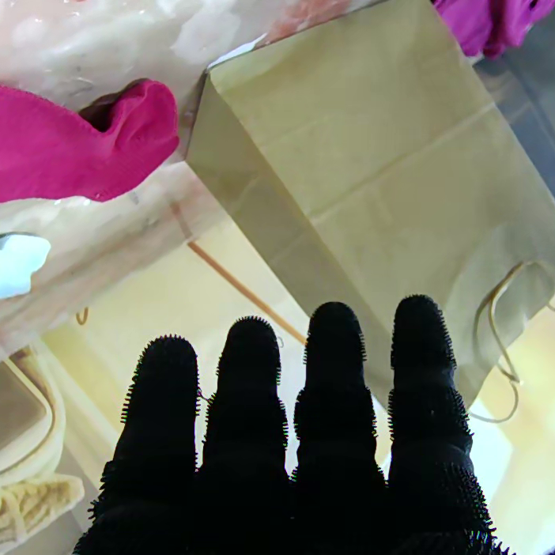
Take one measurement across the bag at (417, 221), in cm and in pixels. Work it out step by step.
Physical span ≈ 26.1 cm
Opposite edges: (277, 43), (511, 342)
Span in pixels = sqrt((511 - 277)^2 + (342 - 43)^2) = 380 px
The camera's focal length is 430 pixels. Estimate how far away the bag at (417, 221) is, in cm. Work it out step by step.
Distance = focal length * physical span / span in pixels = 430 * 26.1 / 380 = 29.5 cm
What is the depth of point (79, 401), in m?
0.540
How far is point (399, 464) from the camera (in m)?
0.091
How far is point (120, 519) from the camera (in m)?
0.075
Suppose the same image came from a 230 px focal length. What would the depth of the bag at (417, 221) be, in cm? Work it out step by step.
Distance = focal length * physical span / span in pixels = 230 * 26.1 / 380 = 15.8 cm
